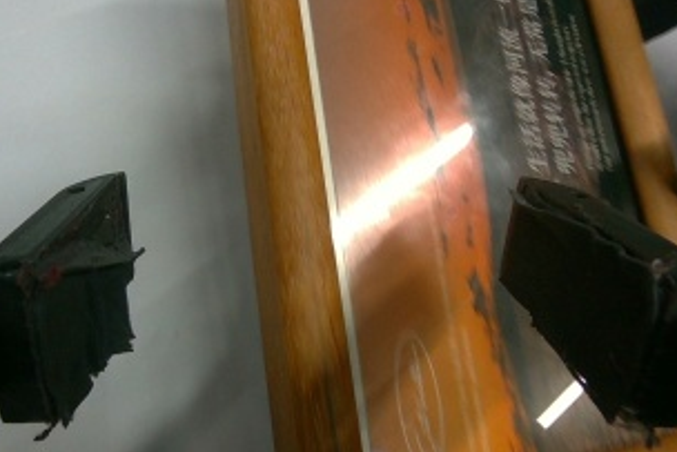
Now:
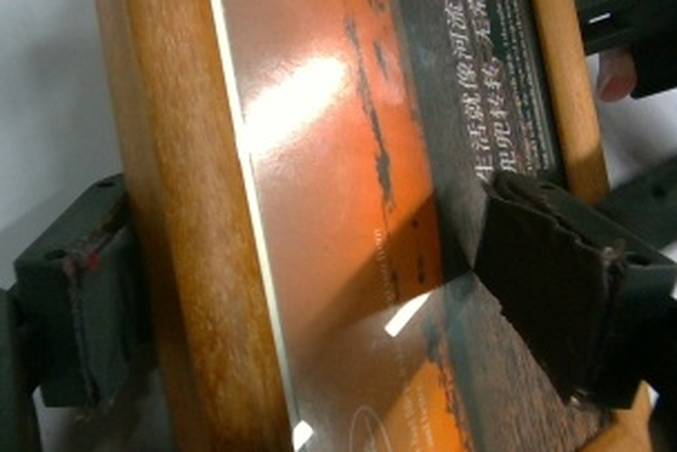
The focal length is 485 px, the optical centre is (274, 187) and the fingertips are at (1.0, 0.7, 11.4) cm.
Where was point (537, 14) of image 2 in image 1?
[599, 37]
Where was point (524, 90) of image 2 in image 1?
[584, 100]
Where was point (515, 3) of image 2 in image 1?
[575, 29]
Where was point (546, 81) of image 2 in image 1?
[609, 94]
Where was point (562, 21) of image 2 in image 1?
[624, 40]
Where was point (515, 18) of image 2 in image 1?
[574, 41]
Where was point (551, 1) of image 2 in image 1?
[612, 25]
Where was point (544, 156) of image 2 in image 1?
[607, 158]
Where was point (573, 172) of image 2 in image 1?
[638, 172]
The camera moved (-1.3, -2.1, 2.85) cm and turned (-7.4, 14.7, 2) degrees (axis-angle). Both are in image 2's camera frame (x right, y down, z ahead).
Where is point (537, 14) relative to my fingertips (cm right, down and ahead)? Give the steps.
Same point in image 1: (599, 37)
Lens distortion: small
Corrected for the turn = (599, 37) rotated by (7.4, -14.7, -2) degrees = (447, -20)
Parallax in x = 447 − 537 = -90 px
Pixels from centre = 447 − 274 = 173 px
Depth = (focal length × move right − pixels from centre × move ahead) / parallax = (485 × (-1.3) − 173 × 2.85) / (-90) = (-630.5 − 493.05) / (-90) = -1123.55 / (-90) = 12.5 cm
Right of the camera = (x − centre x) × depth / focal length = (537 − 274) × 12.5 / 485 = 6.8 cm
Down from the camera = (y − centre y) × depth / focal length = (14 − 187) × 12.5 / 485 = -4.5 cm
Offset = (right, down, depth) − fingertips = (6.8, -4.5, 12.5) − (1.0, 0.7, 11.4) = (5.8, -5.2, 1.1) cm
Is that point where the fingertips would close? no
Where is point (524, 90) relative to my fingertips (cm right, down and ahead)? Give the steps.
Same point in image 1: (584, 100)
Lens distortion: small
Corrected for the turn = (584, 100) rotated by (7.4, -14.7, -2) degrees = (433, 40)
Parallax in x = 433 − 524 = -91 px
Pixels from centre = 433 − 274 = 159 px
Depth = (focal length × move right − pixels from centre × move ahead) / parallax = (485 × (-1.3) − 159 × 2.85) / (-91) = (-630.5 − 453.15) / (-91) = -1083.65 / (-91) = 11.9 cm
Right of the camera = (x − centre x) × depth / focal length = (524 − 274) × 11.9 / 485 = 6.1 cm
Down from the camera = (y − centre y) × depth / focal length = (90 − 187) × 11.9 / 485 = -2.4 cm
Offset = (right, down, depth) − fingertips = (6.1, -2.4, 11.9) − (1.0, 0.7, 11.4) = (5.1, -3.1, 0.5) cm
Is that point where the fingertips would close? no
